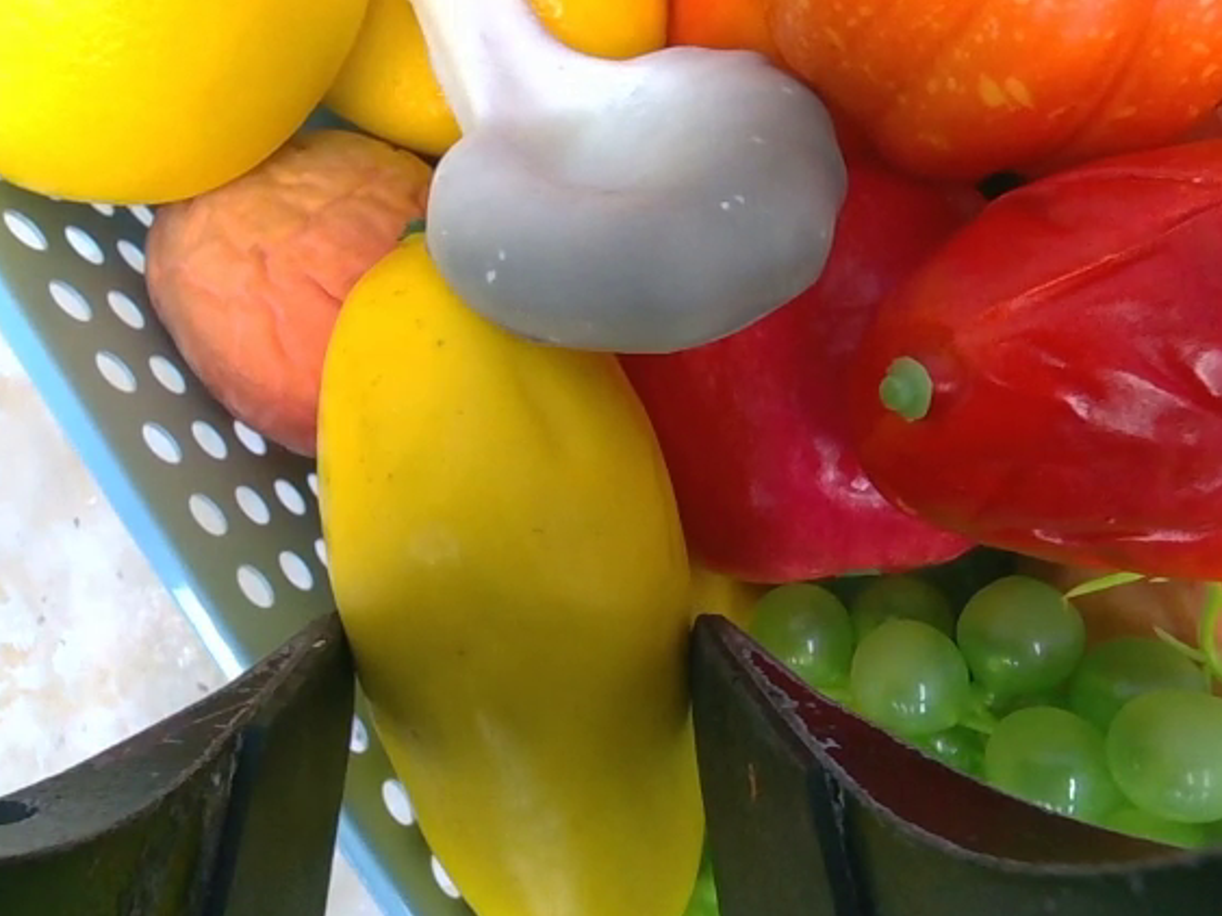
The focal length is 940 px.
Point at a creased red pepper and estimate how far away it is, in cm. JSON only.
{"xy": [1194, 396], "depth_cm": 9.4}
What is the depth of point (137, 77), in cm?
13.4
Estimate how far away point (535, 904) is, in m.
0.14
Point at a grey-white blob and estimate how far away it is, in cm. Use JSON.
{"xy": [628, 202], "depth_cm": 12.6}
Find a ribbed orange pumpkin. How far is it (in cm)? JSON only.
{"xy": [1042, 59], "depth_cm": 10.6}
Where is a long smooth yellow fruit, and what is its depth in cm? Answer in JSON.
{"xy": [498, 461], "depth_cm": 12.4}
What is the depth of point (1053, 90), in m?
0.11
